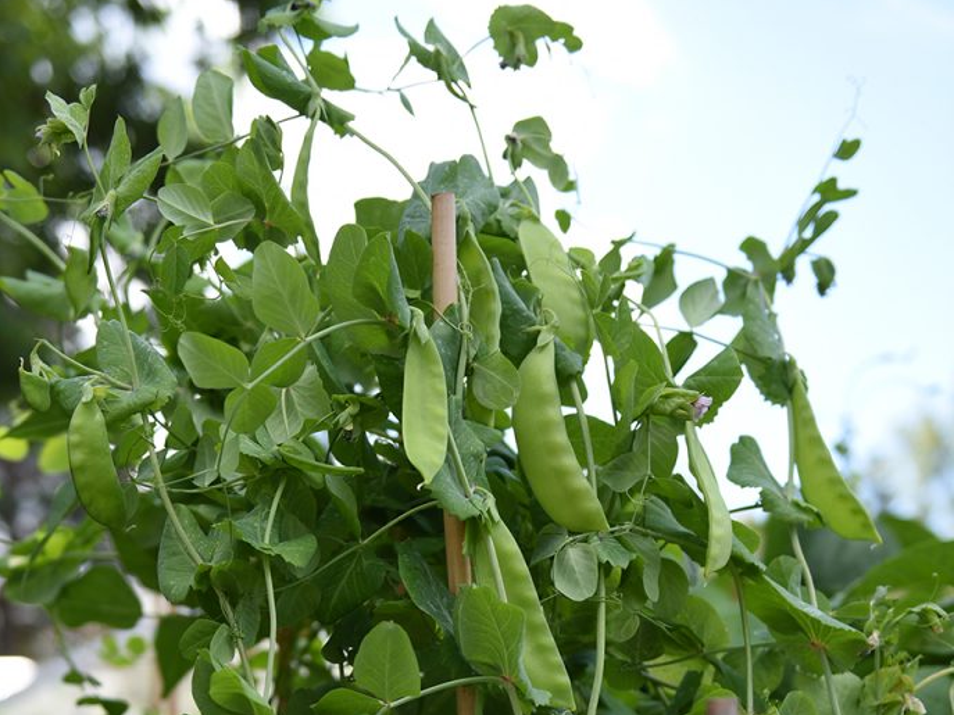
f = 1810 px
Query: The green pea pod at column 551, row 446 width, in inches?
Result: 1.0 in
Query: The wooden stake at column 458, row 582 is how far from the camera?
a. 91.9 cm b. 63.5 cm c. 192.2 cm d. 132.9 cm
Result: a
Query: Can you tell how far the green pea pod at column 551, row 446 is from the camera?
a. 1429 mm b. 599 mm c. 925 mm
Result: c
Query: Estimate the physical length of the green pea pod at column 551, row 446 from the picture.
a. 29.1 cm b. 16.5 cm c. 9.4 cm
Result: c
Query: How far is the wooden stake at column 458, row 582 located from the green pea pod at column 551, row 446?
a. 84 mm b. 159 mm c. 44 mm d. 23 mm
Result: a
